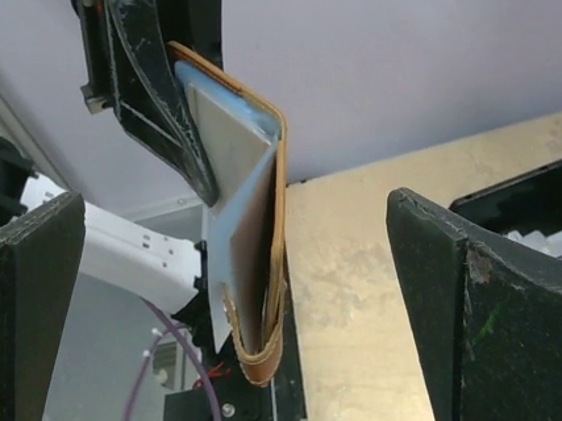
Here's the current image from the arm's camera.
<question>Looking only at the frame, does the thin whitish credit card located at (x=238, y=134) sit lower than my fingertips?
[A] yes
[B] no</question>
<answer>[B]</answer>
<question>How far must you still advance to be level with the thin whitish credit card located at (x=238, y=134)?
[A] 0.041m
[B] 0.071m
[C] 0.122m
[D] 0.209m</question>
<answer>[B]</answer>
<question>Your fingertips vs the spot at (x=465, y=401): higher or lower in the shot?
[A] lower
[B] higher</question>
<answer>[B]</answer>
